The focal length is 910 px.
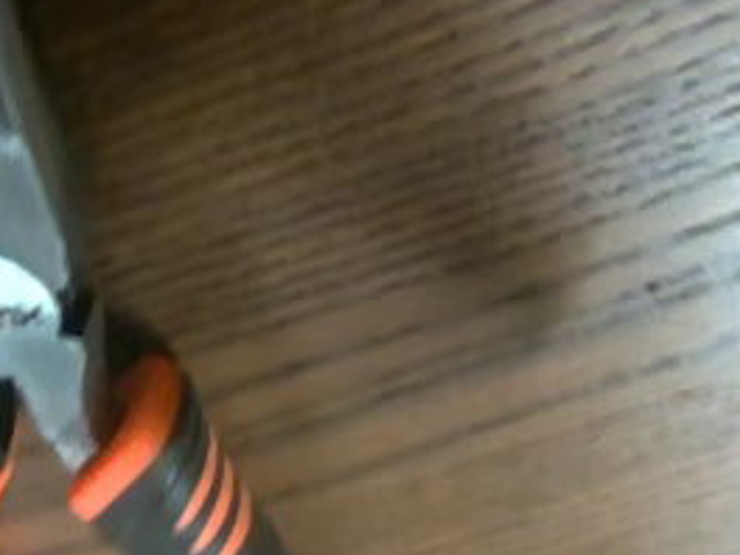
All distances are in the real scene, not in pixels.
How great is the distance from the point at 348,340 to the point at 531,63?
40 millimetres

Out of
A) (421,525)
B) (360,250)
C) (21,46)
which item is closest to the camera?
(21,46)

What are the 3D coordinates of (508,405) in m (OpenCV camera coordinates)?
(0.018, 0.017, 0.120)

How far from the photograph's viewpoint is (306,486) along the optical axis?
126 mm

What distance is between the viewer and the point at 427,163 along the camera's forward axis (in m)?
0.10

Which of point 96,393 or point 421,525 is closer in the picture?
point 96,393

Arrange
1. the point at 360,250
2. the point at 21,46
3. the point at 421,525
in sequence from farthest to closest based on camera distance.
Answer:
1. the point at 421,525
2. the point at 360,250
3. the point at 21,46

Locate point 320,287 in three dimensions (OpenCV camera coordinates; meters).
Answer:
(-0.006, 0.001, 0.108)

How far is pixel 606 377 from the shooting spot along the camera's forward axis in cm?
11.9

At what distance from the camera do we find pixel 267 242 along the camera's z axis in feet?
0.34

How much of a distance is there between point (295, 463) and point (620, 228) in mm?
53

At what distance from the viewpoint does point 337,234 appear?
0.10m

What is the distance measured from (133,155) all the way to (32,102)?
0.043ft

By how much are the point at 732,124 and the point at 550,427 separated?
0.05 meters

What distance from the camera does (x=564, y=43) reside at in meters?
0.09

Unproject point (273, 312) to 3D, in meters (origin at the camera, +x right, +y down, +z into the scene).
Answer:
(-0.012, 0.004, 0.110)

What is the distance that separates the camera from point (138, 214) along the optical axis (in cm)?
10.2

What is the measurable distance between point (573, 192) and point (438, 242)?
1.6cm

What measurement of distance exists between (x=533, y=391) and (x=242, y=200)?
0.152 feet

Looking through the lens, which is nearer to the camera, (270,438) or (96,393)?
(96,393)

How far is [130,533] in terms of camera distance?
106mm

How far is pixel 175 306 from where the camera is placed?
10.9cm

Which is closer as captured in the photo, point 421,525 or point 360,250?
point 360,250
